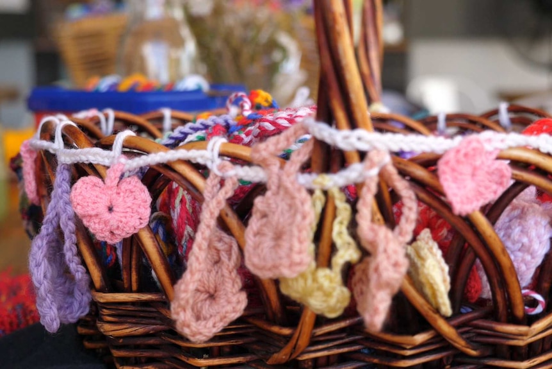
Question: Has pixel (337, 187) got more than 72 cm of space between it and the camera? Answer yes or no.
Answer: No

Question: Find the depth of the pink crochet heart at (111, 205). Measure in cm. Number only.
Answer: 50.0

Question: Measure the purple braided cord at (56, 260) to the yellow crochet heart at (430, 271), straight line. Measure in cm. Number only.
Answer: 25.8

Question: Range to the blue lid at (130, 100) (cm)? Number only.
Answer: 91.4

